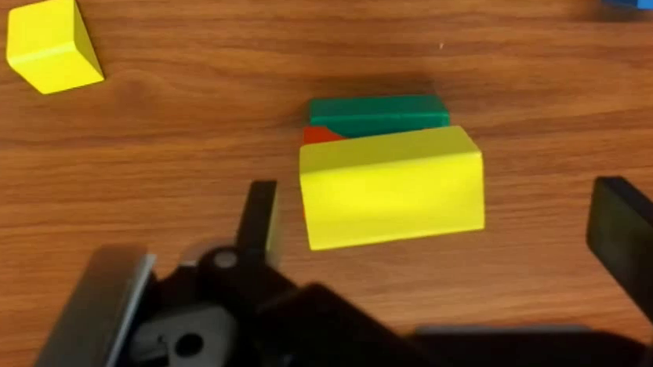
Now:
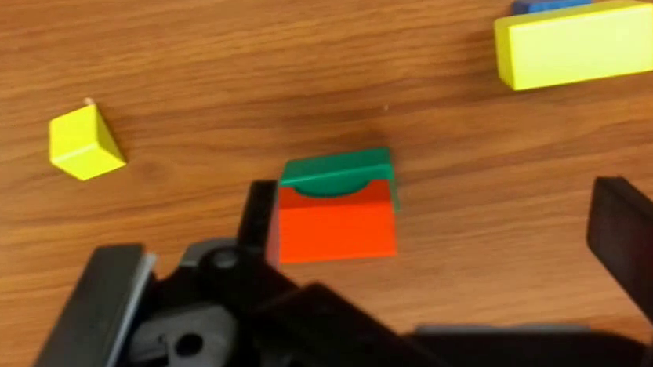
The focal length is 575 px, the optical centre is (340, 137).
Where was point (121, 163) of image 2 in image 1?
[98, 77]
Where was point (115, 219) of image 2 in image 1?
[81, 149]
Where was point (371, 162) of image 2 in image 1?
[426, 107]
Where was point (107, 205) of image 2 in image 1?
[72, 129]
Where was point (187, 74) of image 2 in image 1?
out of view
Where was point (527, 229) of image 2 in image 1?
[572, 207]
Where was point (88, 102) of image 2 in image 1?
out of view
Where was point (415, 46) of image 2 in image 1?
out of view
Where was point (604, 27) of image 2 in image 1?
moved
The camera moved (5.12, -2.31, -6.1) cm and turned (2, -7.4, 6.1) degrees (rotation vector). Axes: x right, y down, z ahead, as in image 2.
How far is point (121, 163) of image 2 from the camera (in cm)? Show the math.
Match in image 1: (98, 77)
Lens distortion: small
Without the rotation = (98, 77) rotated by (-2, 7.4, -6.1) degrees = (178, 120)
Shift in x = 178 - 121 = 57 px
Pixels from centre = 178 - 340 = -162 px
Depth = (focal length × move right - pixels from centre × move ahead) / shift = (575 × 5.12 - (-162) × (-6.1)) / 57 = (2944 - 988.2) / 57 = 1955.8 / 57 = 34.3 cm
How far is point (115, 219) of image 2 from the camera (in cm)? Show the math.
Match in image 1: (81, 149)
Lens distortion: small
Without the rotation = (81, 149) rotated by (-2, 7.4, -6.1) degrees = (169, 190)
Shift in x = 169 - 115 = 54 px
Pixels from centre = 169 - 340 = -171 px
Depth = (focal length × move right - pixels from centre × move ahead) / shift = (575 × 5.12 - (-171) × (-6.1)) / 54 = (2944 - 1043.1) / 54 = 1900.9 / 54 = 35.2 cm
